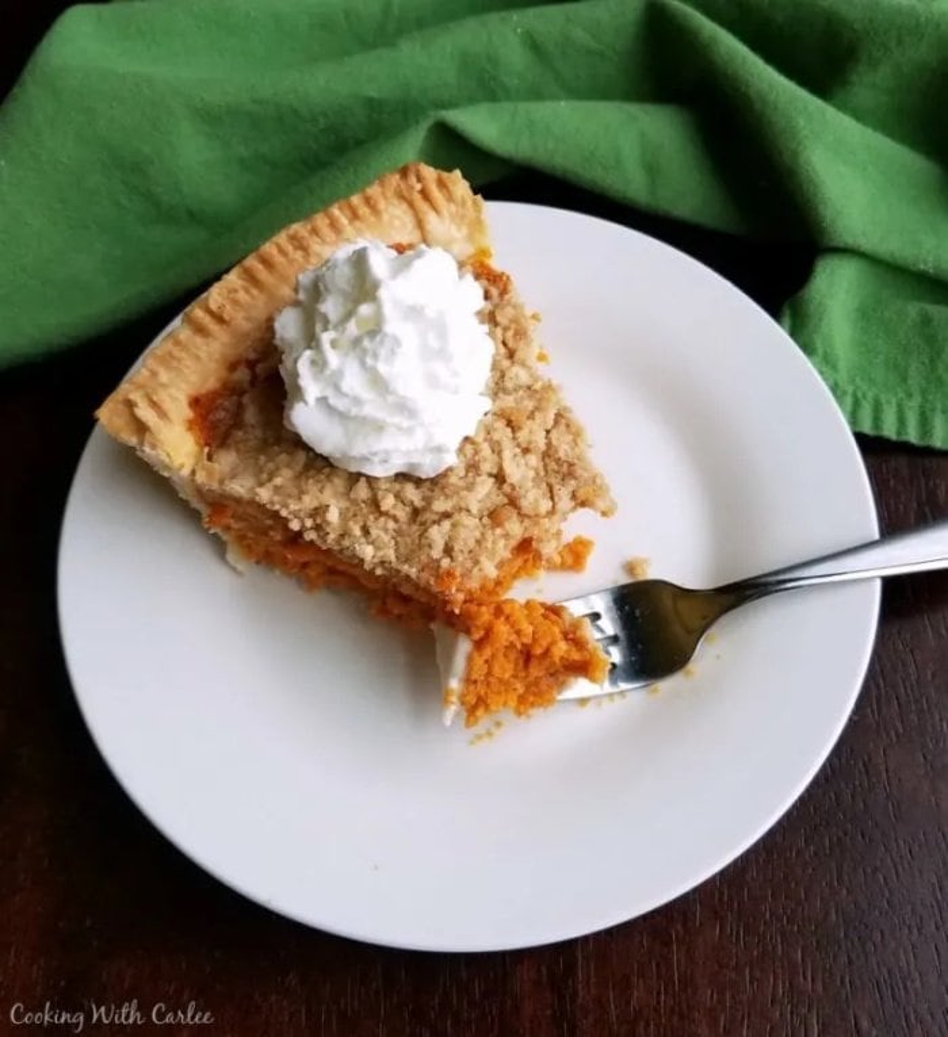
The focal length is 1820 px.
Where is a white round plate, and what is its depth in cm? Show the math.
Position in the image: (358, 697)
Edge pixels: (148, 812), (859, 467)
Apparent span = sqrt((859 - 148)**2 + (812 - 467)**2) = 790 px
Actual span ~ 18.2 cm
Distance from the camera = focal length * actual span / apparent span = 1820 * 18.2 / 790 = 41.9 cm
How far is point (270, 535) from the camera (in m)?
0.439
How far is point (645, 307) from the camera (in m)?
0.456
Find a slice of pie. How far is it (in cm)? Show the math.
Position in the image: (346, 509)
Edge pixels: (187, 310), (597, 651)
Apparent span = sqrt((597 - 187)**2 + (651 - 310)**2) = 533 px
Actual span ~ 12.5 cm
Distance from the camera = focal length * actual span / apparent span = 1820 * 12.5 / 533 = 42.7 cm
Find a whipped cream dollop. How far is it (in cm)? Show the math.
Position in the image: (385, 358)
Edge pixels: (379, 241), (390, 474)
Apparent span = sqrt((390 - 379)**2 + (474 - 241)**2) = 233 px
Actual span ~ 5.3 cm
Distance from the camera = focal length * actual span / apparent span = 1820 * 5.3 / 233 = 41.4 cm
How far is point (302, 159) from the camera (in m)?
0.479
